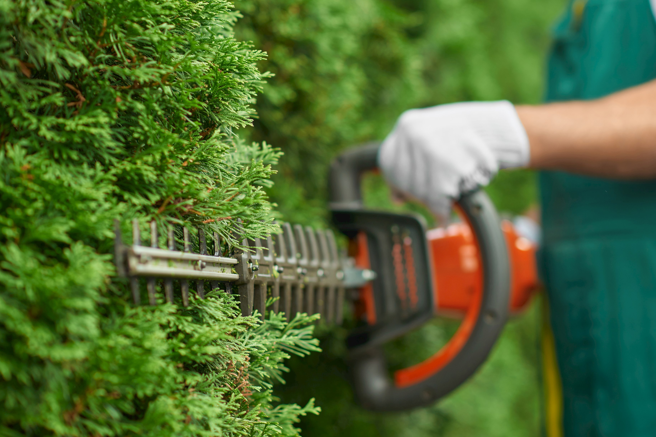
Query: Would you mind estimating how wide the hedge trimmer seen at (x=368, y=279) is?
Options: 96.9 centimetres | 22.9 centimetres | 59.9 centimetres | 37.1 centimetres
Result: 22.9 centimetres
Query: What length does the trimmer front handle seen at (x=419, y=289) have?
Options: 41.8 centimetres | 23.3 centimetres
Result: 23.3 centimetres
